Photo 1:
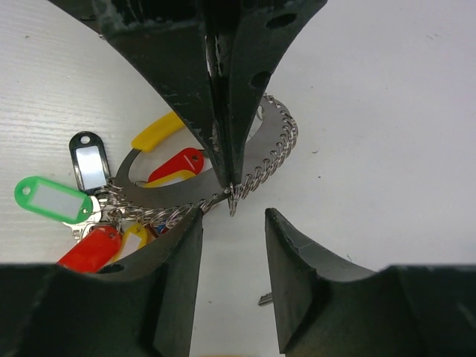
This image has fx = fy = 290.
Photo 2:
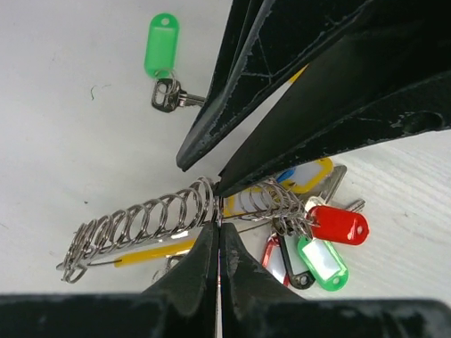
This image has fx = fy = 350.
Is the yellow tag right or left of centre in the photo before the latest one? left
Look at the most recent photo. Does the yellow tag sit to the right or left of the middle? right
